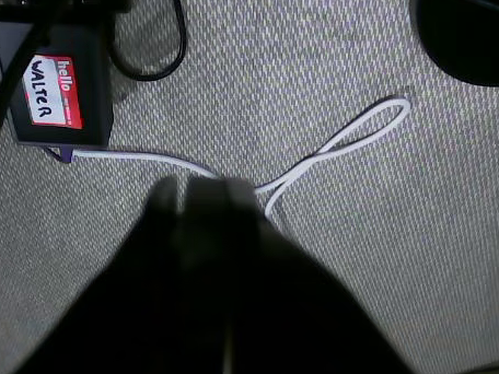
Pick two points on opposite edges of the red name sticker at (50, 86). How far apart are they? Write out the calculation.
Actual span ≈ 6.5 cm
Opposite edges: (46, 55), (57, 126)
Span in the image = √((57 - 46)² + (126 - 55)²) = 72 px
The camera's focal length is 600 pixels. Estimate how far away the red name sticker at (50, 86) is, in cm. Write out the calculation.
Distance = focal length × actual span / span in the image = 600 × 6.5 / 72 = 54.2 cm
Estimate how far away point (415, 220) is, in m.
0.808
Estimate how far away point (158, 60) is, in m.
0.634
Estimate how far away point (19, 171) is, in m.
0.739
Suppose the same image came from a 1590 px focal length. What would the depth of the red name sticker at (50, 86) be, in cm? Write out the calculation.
Distance = focal length × actual span / span in the image = 1590 × 6.5 / 72 = 143.5 cm
